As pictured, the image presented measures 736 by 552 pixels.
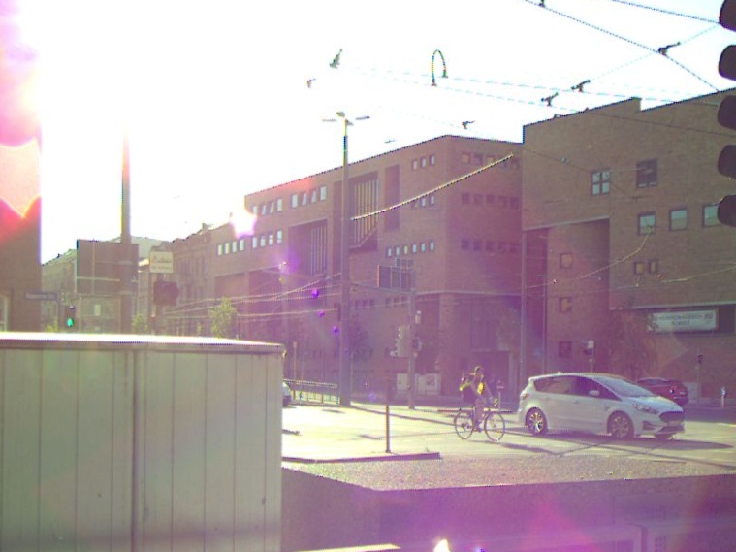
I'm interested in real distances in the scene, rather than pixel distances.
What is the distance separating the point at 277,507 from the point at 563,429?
1548 cm

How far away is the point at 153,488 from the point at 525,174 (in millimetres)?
68693

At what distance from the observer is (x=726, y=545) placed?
845 cm

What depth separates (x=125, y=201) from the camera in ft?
107

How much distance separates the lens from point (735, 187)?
5.38 metres

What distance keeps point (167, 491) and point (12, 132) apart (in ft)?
61.4

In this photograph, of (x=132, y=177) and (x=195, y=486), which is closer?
(x=195, y=486)

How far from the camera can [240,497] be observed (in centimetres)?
1124

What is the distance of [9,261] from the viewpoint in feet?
89.5

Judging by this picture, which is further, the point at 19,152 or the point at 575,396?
the point at 19,152

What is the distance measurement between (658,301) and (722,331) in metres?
5.31

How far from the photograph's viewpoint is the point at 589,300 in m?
73.7

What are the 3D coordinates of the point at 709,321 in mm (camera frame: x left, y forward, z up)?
(-26237, 73793, -3486)

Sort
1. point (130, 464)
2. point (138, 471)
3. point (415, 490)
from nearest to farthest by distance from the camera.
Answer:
1. point (415, 490)
2. point (138, 471)
3. point (130, 464)

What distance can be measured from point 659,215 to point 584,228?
7.25 m

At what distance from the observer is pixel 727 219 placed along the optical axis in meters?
5.47

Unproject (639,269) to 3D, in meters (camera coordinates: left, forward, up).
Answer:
(-19.56, 69.35, 0.35)

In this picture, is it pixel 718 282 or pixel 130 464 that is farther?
pixel 718 282

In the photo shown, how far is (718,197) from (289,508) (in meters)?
6.74

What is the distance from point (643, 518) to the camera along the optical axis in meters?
10.0

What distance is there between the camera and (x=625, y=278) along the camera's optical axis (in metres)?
70.0

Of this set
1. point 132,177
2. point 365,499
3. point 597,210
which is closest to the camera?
point 365,499

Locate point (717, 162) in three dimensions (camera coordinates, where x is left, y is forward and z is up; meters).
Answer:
(-1.94, 5.40, 0.60)
